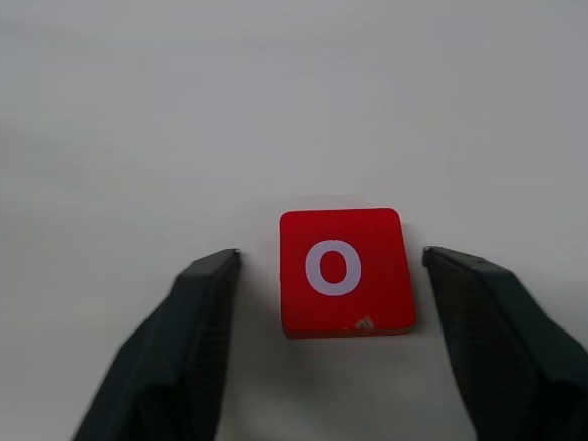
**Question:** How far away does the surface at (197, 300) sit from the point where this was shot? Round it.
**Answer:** 3 in.

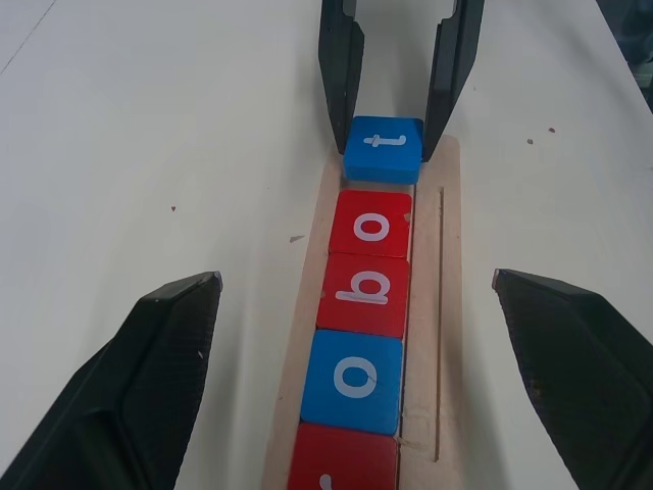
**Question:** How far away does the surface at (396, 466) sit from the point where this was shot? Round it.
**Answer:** 4 in.

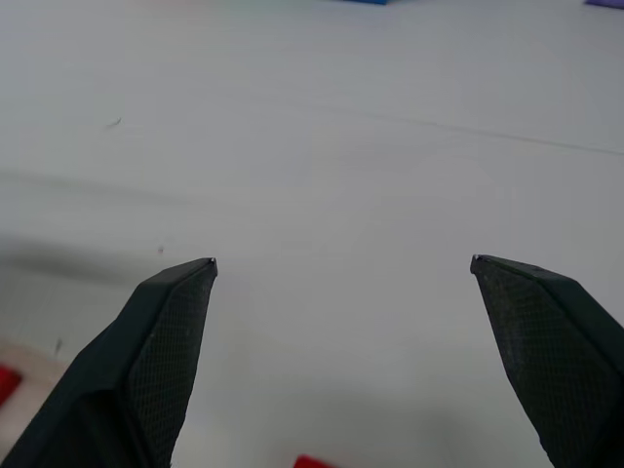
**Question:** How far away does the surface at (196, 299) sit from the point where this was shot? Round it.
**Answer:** 3 in.

